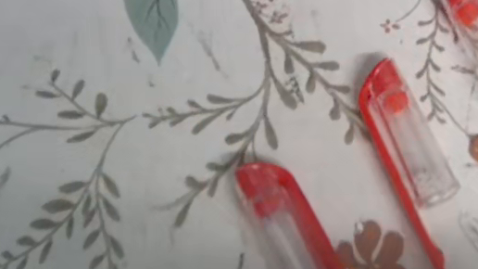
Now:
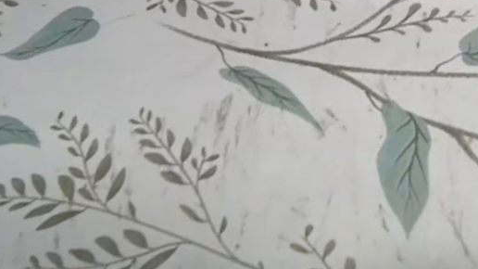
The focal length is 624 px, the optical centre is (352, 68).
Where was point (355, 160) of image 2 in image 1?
out of view
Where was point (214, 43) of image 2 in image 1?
out of view
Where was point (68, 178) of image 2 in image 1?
out of view
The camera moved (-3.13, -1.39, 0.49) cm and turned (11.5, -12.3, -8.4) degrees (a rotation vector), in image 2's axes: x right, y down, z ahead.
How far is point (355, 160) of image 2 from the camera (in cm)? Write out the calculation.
Match in image 1: out of view, so can't triangulate
Estimated depth ≈ 17.8 cm
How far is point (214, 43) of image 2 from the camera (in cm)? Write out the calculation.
Match in image 1: out of view, so can't triangulate
Estimated depth ≈ 20.9 cm
